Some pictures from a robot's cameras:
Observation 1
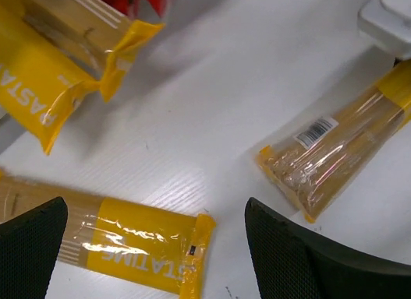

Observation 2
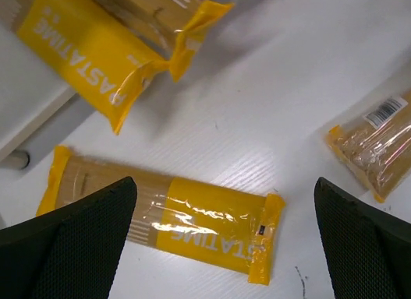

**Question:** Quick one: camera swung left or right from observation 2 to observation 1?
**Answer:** right

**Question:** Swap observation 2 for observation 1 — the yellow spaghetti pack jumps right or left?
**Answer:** left

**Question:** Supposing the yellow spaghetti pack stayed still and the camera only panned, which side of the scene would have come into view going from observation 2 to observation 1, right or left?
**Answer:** right

